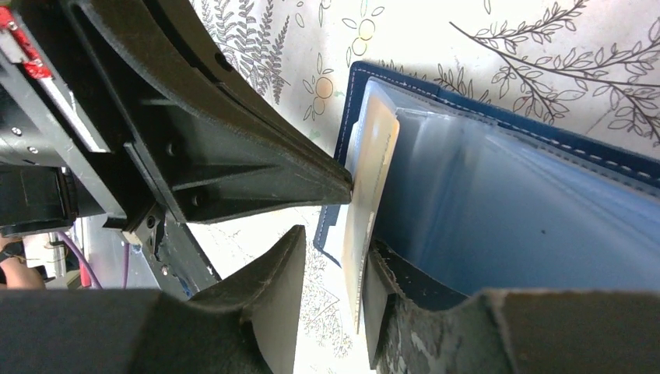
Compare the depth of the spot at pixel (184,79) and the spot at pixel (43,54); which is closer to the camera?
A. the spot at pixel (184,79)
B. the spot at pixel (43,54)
B
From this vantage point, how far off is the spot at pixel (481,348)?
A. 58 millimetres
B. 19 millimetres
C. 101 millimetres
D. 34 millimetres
D
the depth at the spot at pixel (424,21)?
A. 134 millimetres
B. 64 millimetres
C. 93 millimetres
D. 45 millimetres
A
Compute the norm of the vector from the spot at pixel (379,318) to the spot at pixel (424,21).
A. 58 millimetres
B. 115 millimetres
B
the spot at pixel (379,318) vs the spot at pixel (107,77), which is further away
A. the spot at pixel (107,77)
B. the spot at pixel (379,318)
A
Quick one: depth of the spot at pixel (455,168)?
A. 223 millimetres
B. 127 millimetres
B
